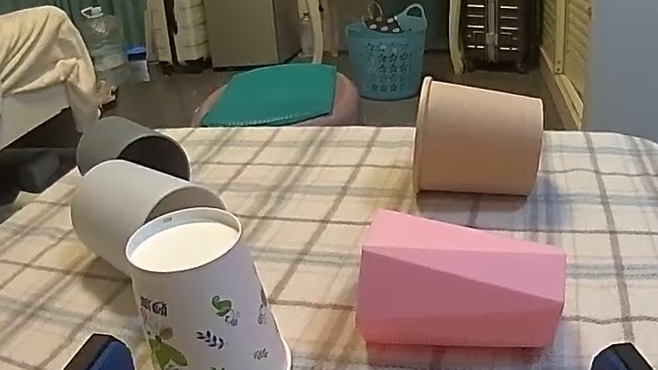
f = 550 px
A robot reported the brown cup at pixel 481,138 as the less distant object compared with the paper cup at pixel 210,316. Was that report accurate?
no
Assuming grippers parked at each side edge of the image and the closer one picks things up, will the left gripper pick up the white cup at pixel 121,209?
yes
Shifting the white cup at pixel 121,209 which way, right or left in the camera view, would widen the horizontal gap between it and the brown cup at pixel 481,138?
left
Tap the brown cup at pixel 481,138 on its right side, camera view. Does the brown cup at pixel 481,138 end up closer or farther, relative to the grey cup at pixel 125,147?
closer
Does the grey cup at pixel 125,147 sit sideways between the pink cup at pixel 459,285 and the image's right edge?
no
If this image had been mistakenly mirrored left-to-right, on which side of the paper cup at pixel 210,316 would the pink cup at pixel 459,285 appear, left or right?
left
